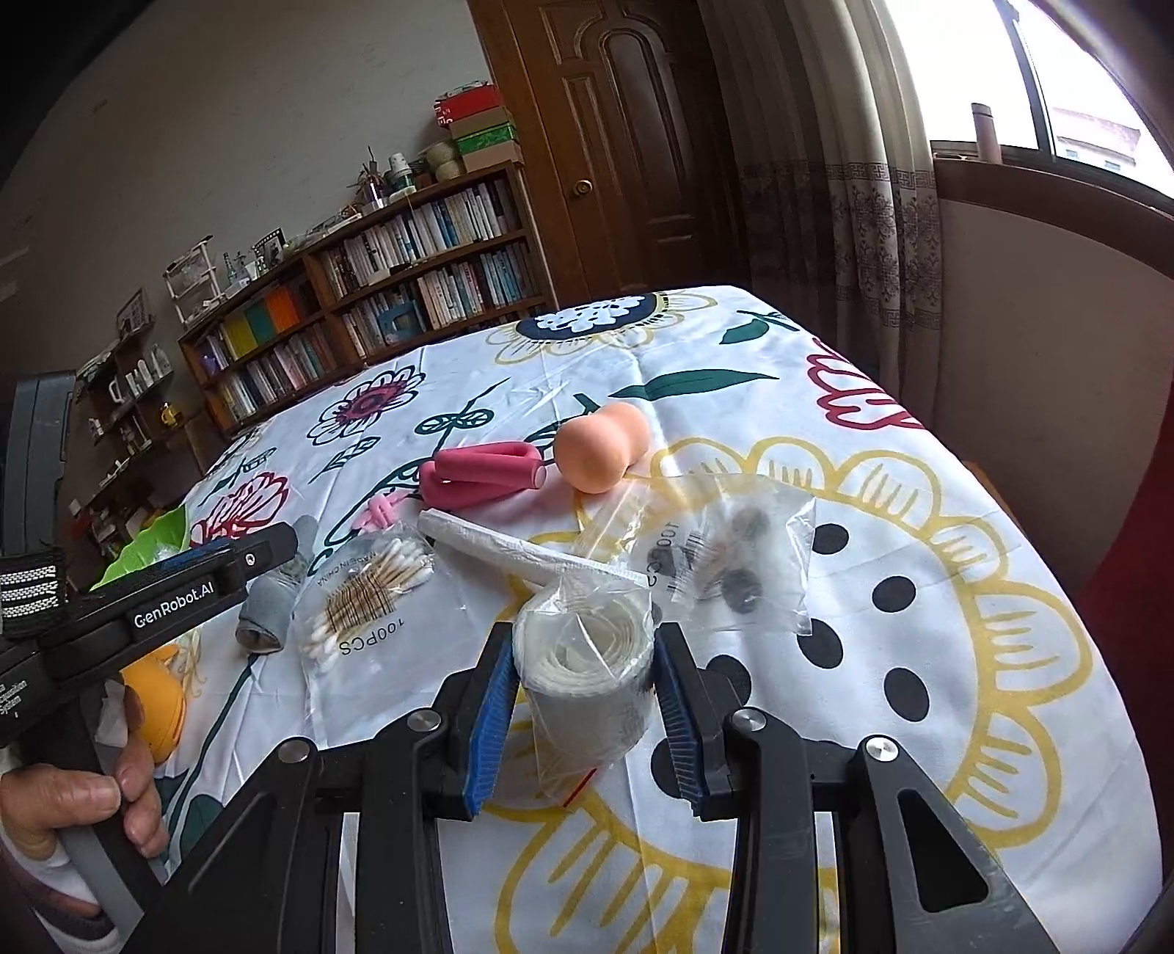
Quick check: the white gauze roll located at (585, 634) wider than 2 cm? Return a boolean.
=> true
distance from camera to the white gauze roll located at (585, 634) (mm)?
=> Roughly 105 mm.
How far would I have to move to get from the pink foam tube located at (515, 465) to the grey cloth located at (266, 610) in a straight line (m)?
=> Approximately 0.158 m.
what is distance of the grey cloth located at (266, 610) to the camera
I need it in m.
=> Close to 0.192 m.
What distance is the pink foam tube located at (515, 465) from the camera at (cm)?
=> Roughly 21.8 cm.
